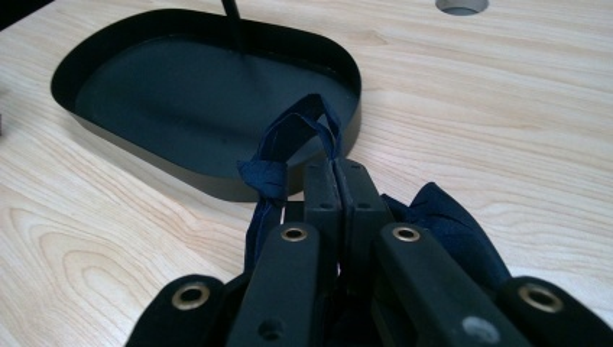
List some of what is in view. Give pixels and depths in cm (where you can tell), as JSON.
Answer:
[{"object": "blue fabric", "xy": [289, 136]}, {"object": "tray", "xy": [179, 169], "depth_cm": 20.2}]

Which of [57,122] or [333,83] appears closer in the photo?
[333,83]

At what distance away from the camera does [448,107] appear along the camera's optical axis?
23.4 centimetres

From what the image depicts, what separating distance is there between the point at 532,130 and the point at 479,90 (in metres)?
0.050

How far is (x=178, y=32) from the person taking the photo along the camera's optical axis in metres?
0.345

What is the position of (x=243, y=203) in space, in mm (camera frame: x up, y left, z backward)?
(-20, 42, -210)

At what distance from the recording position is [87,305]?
0.183m

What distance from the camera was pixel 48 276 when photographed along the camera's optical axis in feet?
0.649

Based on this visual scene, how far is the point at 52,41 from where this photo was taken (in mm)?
394

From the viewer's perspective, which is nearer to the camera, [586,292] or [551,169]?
[586,292]

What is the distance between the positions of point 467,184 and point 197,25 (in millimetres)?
298

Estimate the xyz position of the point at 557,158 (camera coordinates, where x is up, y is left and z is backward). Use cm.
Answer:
(0.9, -15.9, -19.7)

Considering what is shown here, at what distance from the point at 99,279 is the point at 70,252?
3.5 cm

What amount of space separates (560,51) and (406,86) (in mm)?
128

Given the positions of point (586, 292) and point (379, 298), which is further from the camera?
point (586, 292)

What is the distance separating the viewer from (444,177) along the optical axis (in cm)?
20.0

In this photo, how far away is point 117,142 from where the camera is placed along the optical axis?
24.1 cm

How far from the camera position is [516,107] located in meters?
0.226
